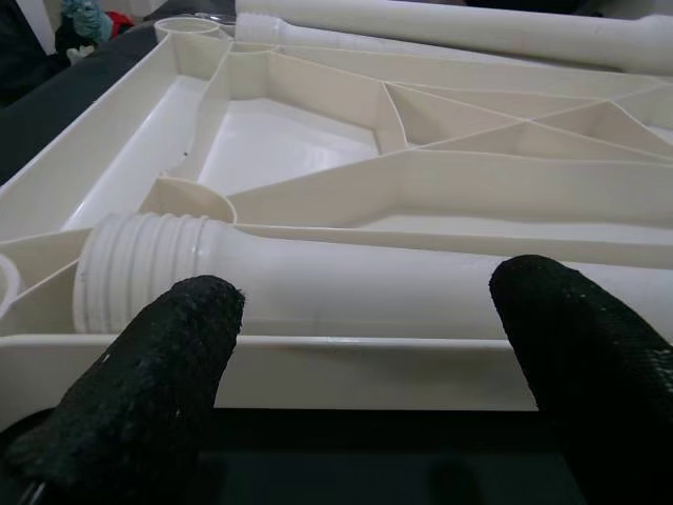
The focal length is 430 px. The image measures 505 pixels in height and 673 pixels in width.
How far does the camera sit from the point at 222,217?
0.16 m

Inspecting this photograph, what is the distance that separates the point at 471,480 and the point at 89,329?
0.12m

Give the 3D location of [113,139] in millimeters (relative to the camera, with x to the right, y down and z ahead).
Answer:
(-125, -62, 232)

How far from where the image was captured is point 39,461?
5.0 centimetres

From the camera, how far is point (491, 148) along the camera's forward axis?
0.24 metres

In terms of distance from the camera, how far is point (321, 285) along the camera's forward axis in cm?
12.6

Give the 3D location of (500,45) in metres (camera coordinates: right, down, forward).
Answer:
(0.140, -0.182, 0.373)

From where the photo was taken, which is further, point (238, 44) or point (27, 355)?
point (238, 44)

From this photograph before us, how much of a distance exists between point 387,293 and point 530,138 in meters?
0.17

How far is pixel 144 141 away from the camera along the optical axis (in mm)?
253

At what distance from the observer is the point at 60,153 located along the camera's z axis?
182 mm

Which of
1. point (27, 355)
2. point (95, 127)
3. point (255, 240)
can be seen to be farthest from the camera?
point (95, 127)

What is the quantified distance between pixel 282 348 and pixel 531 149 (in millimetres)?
203

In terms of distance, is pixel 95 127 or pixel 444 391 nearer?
pixel 444 391

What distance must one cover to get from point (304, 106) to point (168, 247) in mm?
213

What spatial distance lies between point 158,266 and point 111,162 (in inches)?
5.65

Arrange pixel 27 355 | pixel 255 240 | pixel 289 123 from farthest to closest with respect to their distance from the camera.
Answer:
pixel 289 123 > pixel 255 240 > pixel 27 355

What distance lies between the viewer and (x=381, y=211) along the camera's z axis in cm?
20.5

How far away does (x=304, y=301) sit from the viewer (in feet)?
0.41

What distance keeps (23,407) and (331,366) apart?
0.282ft

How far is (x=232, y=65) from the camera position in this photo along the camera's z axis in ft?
0.99

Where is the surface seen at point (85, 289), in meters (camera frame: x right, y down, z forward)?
(-0.069, 0.010, 0.114)
